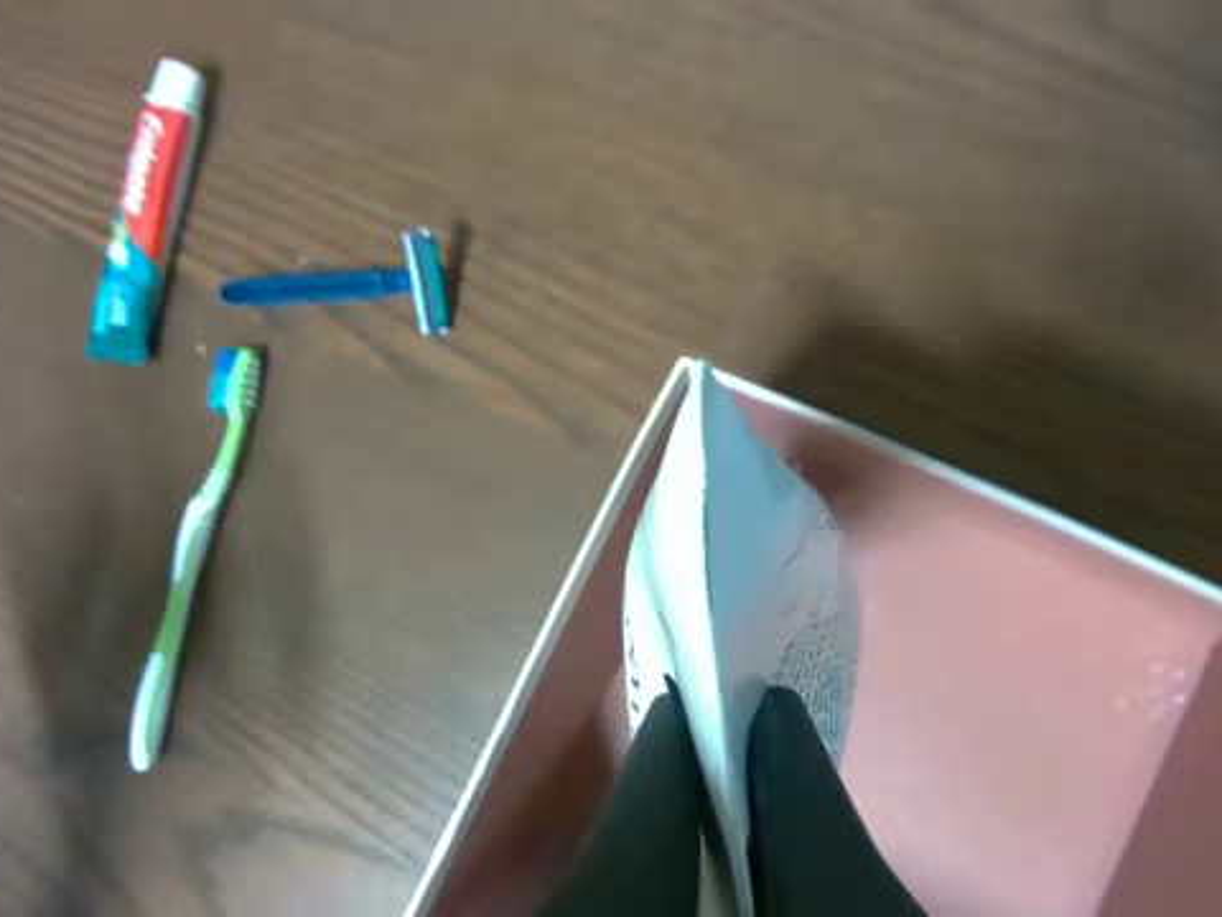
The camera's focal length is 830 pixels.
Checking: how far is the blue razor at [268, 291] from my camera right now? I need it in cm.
37.4 cm, roughly.
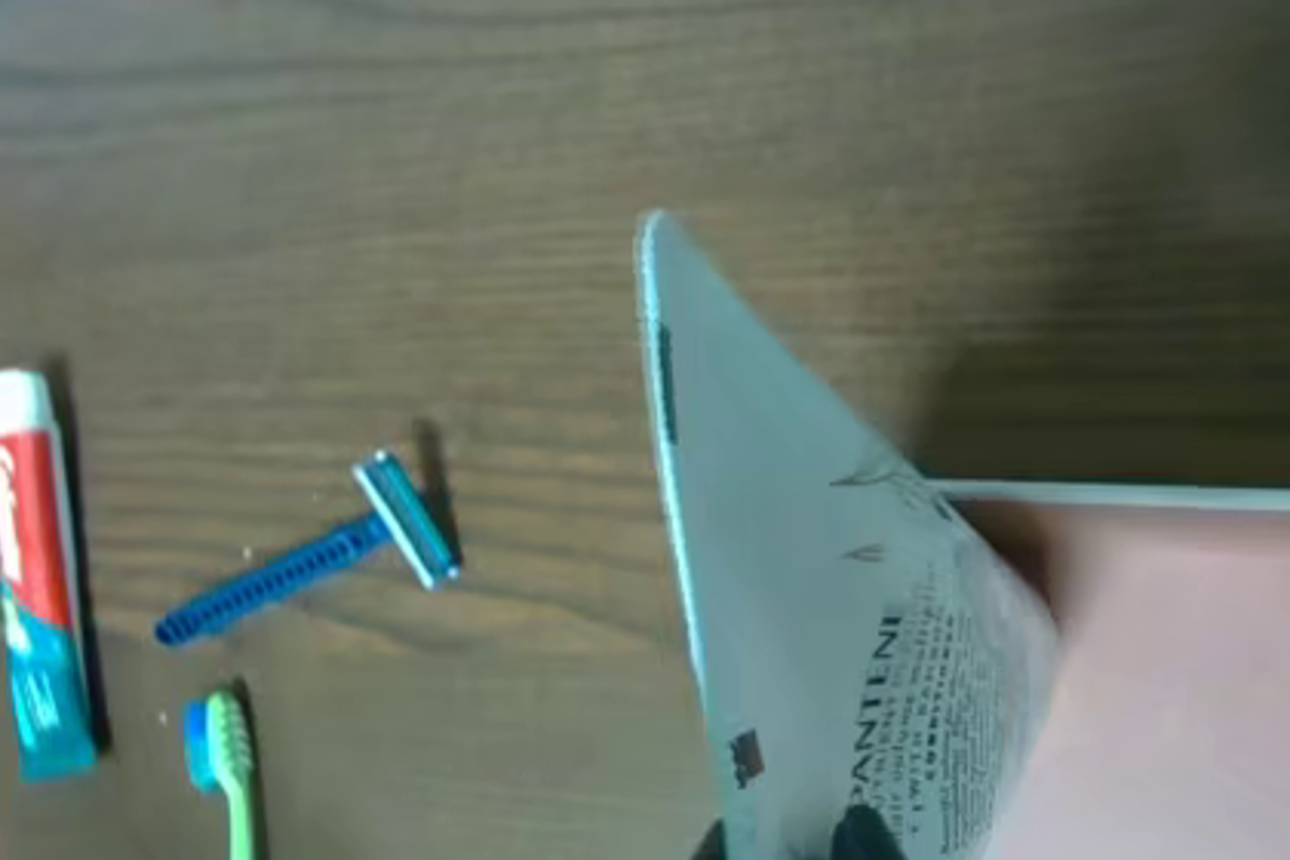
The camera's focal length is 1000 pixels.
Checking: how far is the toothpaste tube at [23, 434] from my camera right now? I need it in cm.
34.9 cm, roughly.
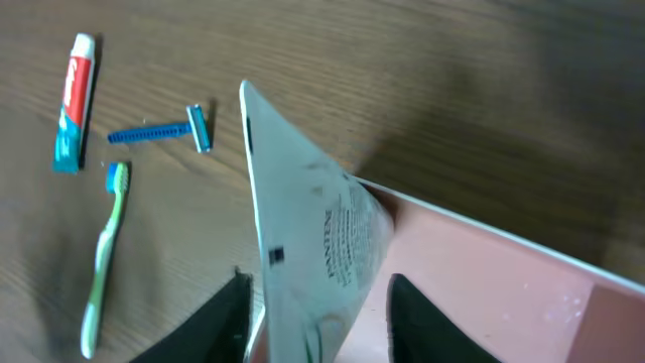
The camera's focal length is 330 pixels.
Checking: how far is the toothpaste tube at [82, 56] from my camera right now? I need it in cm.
33.8 cm, roughly.
